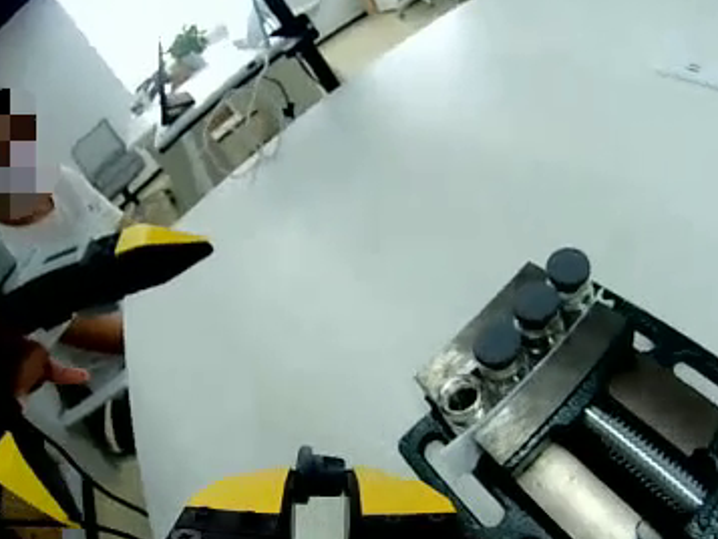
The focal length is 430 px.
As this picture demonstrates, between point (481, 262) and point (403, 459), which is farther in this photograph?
point (481, 262)

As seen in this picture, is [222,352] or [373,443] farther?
[222,352]

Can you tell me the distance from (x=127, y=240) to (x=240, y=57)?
67.2 centimetres

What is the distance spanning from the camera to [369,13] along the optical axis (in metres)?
4.012

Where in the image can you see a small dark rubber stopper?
[320,469]

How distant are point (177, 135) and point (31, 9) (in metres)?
3.955

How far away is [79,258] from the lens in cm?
18.6

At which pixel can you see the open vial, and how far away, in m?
(459, 401), 0.164 m

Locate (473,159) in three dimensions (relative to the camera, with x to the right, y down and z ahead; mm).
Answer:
(98, -91, 343)

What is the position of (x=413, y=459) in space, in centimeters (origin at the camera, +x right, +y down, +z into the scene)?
(2.9, 9.4, 19.5)

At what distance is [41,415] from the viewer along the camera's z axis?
69.6cm

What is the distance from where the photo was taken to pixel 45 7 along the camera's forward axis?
2.557m

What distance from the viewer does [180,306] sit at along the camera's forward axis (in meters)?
0.422

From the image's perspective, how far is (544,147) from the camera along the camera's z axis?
0.308 metres

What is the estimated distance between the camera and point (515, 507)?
15.6cm

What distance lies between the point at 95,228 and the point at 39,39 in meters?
3.611

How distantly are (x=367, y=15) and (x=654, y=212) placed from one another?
467.7 centimetres

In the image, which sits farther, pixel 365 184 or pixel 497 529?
pixel 365 184

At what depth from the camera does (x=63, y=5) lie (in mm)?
2637
